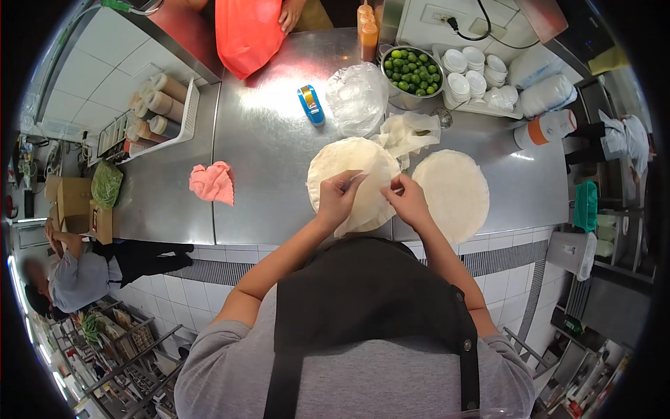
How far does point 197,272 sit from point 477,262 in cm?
256.2

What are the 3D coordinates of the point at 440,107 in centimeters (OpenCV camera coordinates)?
(32.8, -32.3, 55.9)

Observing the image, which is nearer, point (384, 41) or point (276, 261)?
point (276, 261)

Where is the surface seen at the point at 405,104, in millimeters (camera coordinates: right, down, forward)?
(205, -308, 550)

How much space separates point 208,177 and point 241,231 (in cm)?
19.9

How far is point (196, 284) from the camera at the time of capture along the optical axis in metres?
1.633

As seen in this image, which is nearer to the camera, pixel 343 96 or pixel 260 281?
pixel 260 281

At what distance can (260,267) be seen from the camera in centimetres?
37.8

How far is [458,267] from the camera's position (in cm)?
34.9

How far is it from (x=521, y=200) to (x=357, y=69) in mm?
696

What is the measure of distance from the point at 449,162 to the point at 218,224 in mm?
723

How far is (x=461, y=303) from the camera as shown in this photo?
0.220 m

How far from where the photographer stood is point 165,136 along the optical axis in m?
0.511

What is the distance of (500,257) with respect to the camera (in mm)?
1601

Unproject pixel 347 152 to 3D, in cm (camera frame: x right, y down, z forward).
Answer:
(3.3, -15.6, 56.8)

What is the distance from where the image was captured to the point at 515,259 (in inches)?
57.23

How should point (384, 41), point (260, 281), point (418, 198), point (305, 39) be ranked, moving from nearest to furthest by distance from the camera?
1. point (260, 281)
2. point (418, 198)
3. point (384, 41)
4. point (305, 39)

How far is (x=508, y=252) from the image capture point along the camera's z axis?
1.518 meters

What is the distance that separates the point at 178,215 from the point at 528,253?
8.421ft

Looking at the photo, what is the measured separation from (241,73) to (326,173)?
1.473 ft

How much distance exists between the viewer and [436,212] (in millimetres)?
545

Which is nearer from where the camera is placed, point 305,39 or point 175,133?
point 175,133

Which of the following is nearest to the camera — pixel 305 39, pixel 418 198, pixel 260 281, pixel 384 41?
pixel 260 281
